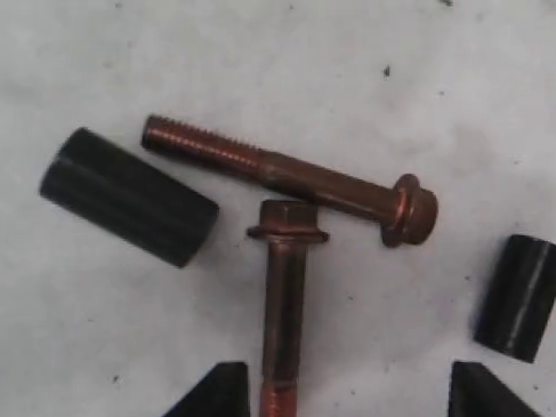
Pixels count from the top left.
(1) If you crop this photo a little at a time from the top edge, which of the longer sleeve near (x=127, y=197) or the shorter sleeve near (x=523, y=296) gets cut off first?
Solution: the longer sleeve
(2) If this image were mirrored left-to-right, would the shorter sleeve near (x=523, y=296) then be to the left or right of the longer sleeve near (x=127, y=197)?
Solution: left
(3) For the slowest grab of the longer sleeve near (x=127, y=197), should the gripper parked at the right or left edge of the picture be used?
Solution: right
